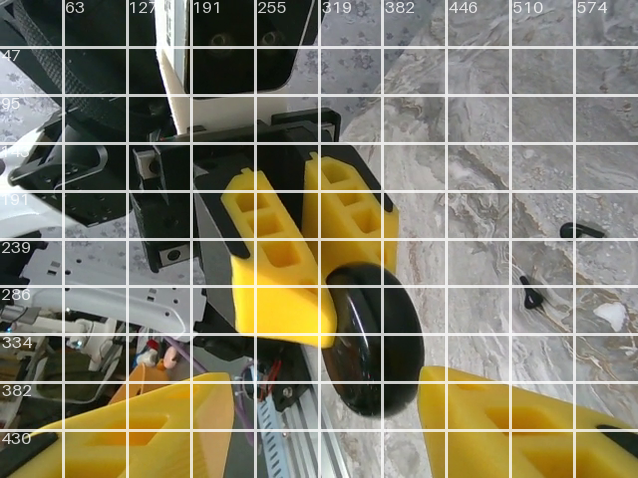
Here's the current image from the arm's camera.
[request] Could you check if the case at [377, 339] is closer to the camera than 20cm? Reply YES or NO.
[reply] YES
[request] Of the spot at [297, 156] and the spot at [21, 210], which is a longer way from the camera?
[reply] spot at [21, 210]
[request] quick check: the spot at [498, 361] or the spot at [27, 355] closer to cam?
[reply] spot at [498, 361]
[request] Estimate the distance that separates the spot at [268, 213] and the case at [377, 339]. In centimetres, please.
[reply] 5.2
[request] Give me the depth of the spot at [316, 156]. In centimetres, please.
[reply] 14.4
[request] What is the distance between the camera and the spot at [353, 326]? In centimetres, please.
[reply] 10.3
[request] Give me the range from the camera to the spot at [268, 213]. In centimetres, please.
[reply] 12.4
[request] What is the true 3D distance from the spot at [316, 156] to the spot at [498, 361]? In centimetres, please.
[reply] 28.2
